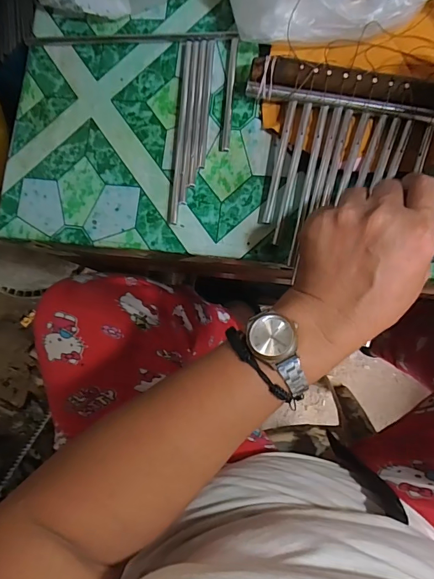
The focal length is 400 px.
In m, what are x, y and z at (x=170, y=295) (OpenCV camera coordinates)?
(-0.060, 0.008, 0.519)

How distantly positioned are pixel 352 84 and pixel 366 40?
0.044 metres

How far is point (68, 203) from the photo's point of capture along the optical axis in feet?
1.122

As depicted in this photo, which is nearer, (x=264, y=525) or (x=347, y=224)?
(x=347, y=224)

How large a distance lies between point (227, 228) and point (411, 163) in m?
0.147

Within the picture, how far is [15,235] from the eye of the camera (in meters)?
0.344

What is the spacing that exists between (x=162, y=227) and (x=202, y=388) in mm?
146

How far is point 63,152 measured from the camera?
34.9cm

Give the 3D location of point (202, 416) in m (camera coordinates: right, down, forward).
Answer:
(-0.009, 0.078, 0.243)

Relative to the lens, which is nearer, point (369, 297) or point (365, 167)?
point (369, 297)

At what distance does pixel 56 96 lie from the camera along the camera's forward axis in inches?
14.03

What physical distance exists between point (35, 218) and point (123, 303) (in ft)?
0.457

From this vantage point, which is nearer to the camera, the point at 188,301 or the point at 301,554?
the point at 301,554

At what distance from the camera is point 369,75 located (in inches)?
11.59

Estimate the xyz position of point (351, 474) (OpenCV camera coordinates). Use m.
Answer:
(0.124, 0.170, 0.367)

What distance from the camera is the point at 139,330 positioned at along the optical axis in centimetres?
44.3

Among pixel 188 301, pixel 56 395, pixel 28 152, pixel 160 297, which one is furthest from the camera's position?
pixel 188 301

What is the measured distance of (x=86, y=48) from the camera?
0.357m

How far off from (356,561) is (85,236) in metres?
0.302

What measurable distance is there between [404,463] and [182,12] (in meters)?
0.462

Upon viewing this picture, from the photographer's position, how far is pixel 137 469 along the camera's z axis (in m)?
0.235

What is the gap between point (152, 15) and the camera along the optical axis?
13.97 inches

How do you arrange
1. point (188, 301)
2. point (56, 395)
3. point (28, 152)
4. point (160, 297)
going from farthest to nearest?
1. point (188, 301)
2. point (160, 297)
3. point (56, 395)
4. point (28, 152)
